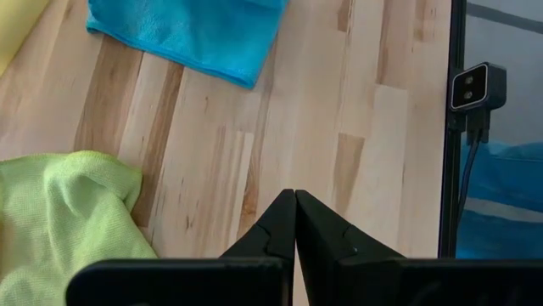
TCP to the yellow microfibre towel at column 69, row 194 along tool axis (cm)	11.7
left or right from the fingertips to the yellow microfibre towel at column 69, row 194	left
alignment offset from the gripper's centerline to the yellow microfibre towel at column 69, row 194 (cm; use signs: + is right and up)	[-19.1, -5.9]
